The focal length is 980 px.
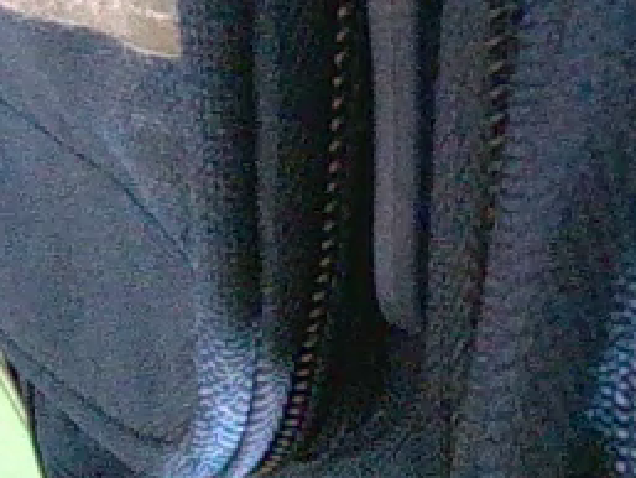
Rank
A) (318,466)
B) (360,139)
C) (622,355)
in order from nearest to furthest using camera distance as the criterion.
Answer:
(622,355)
(360,139)
(318,466)

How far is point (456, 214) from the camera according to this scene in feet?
0.28

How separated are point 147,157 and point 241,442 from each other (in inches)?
1.44

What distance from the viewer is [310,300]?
0.10 meters

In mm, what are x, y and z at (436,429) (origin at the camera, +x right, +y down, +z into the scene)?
(12, 19, 96)

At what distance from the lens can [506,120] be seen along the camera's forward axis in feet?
0.25

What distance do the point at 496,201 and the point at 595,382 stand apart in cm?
1.7

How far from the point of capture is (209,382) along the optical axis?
0.373 feet

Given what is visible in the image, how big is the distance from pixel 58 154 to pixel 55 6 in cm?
3.2

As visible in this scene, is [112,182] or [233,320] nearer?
[233,320]

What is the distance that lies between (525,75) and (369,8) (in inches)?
0.96

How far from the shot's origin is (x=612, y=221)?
6.6 centimetres

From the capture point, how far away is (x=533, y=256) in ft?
0.23

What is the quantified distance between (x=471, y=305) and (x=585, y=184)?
2.1 centimetres

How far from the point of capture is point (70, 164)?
156mm

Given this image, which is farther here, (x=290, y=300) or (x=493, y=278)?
(x=290, y=300)

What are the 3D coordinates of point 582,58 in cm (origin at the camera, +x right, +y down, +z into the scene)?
(1.8, -1.2, 6.5)

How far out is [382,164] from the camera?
0.315ft

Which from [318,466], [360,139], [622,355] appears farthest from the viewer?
[318,466]

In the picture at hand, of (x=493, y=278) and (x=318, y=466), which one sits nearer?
(x=493, y=278)

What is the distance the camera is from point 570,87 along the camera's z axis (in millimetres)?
66

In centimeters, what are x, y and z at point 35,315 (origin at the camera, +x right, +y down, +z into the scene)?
(-5.0, 1.4, 18.4)
